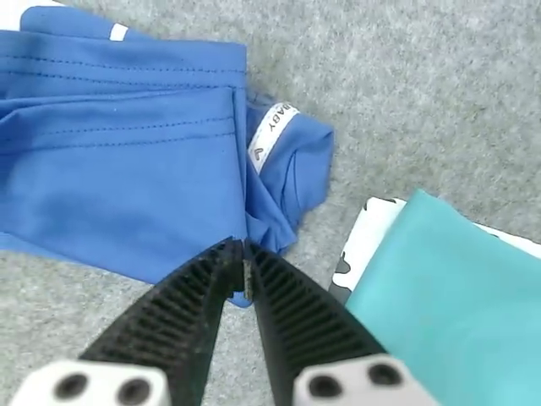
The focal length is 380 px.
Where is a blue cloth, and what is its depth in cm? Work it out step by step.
Pixel: (128, 173)
Endpoints: (127, 276), (178, 41)
Apparent size = √((178 - 127)² + (276 - 41)²) = 240 px
Physical size ≈ 10.6 cm
Depth = focal length · physical size / apparent size = 380 · 10.6 / 240 = 16.8 cm
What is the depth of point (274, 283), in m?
0.11
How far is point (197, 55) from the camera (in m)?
0.15
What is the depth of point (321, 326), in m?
0.09
